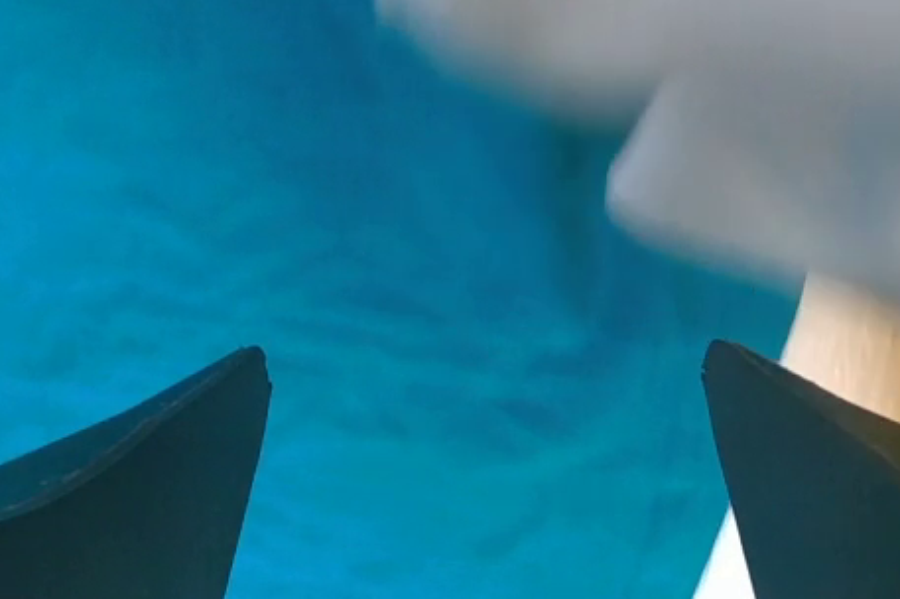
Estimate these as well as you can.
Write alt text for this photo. A gripper's two dark fingers over a rippled blue surface, with a blurred pale grey object at the upper right.
For this image, determine the depth of the spot at (784,8). around 14.5 cm
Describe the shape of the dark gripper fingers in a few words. Tapered, with narrow rounded tips
what sideways move puts the gripper in line with the spot at (784,8)? 5.7 cm right
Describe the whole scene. Two dark gripper fingers reach in from the lower corners over a slightly wrinkled blue surface. A blurry, pale grey object fills much of the upper right. Below it, along the right edge, is a strip of light tan that turns bright white lower down.
